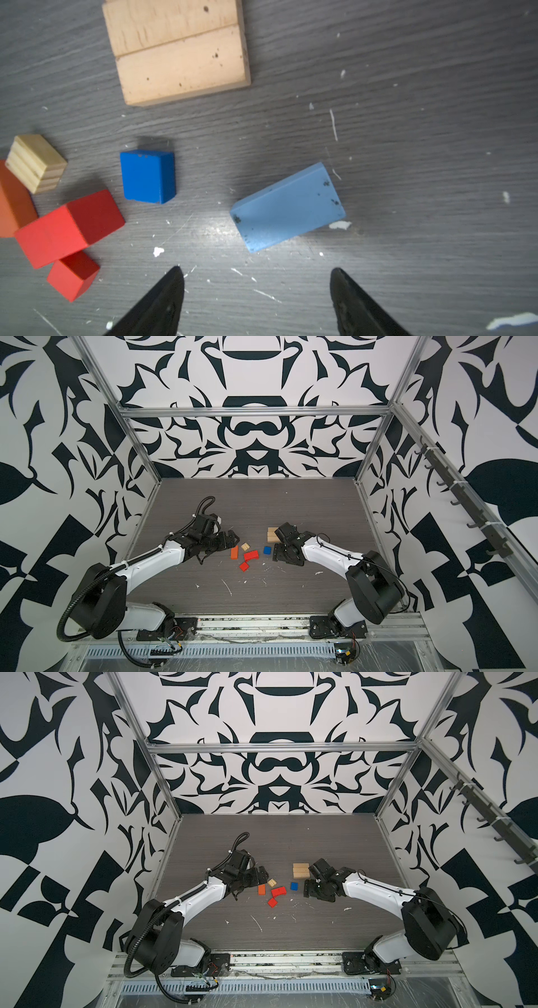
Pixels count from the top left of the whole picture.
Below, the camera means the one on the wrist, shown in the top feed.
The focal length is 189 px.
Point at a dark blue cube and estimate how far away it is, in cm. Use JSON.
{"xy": [149, 176], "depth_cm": 11.8}
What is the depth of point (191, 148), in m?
0.12
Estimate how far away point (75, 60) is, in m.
0.13
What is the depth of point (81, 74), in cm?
12.9
